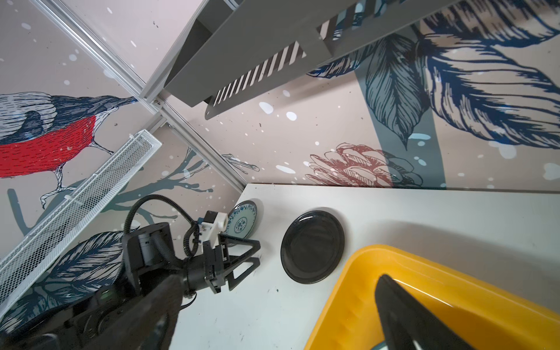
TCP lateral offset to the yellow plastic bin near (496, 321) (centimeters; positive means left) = -24.6
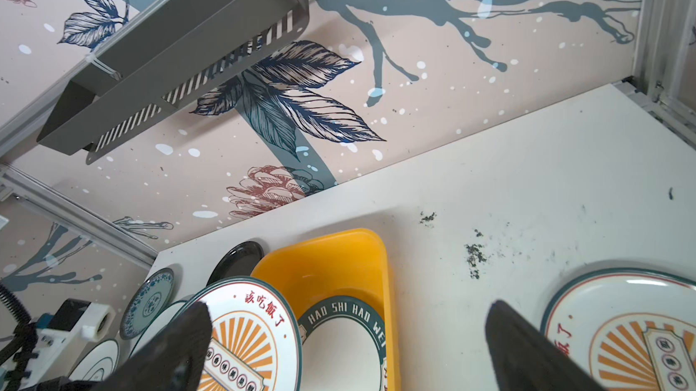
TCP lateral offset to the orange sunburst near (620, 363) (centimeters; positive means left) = -25.5
